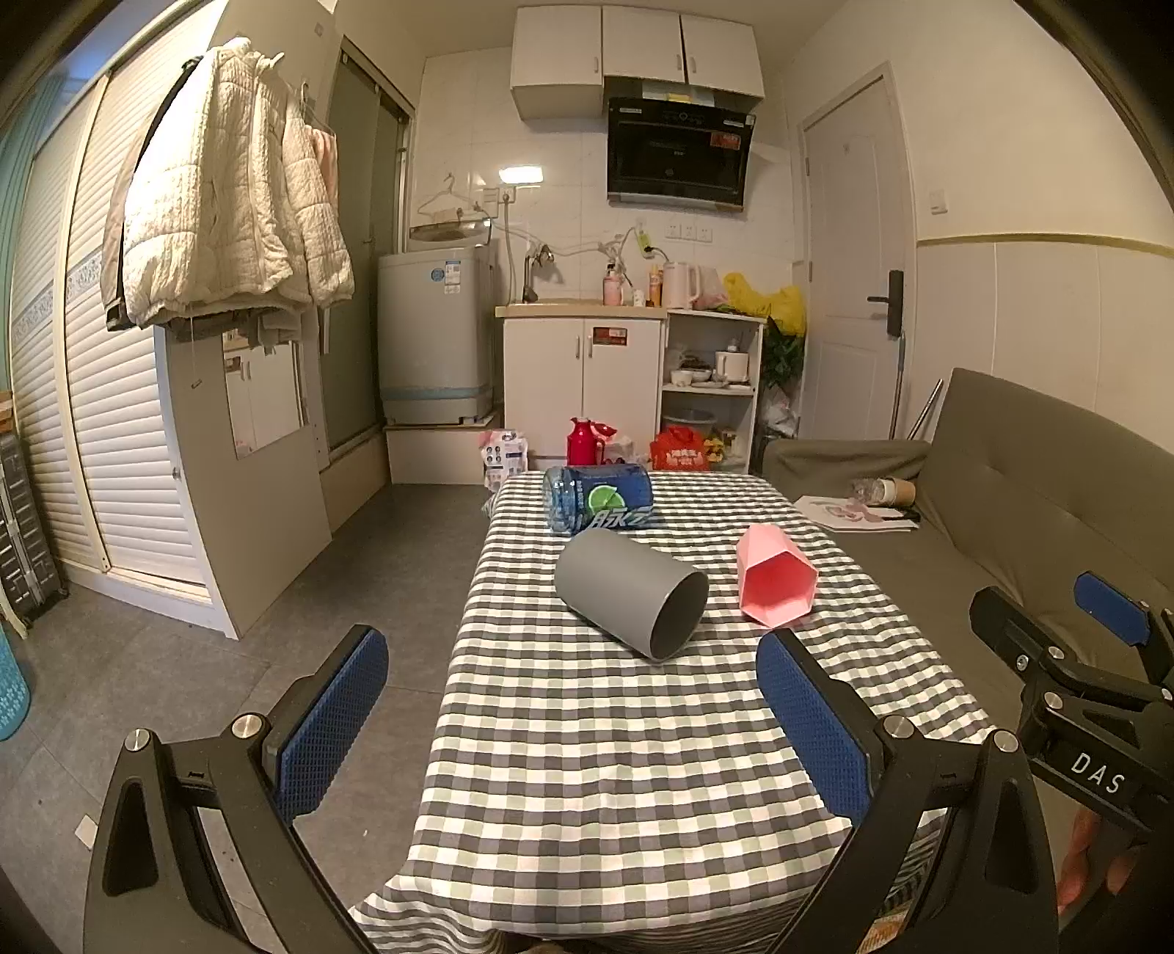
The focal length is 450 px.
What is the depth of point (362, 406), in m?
1.795
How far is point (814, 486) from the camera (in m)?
1.106
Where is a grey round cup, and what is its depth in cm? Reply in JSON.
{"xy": [646, 597], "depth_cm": 28.3}
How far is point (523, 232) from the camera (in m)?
2.033
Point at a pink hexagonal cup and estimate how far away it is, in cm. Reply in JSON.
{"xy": [776, 577], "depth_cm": 34.1}
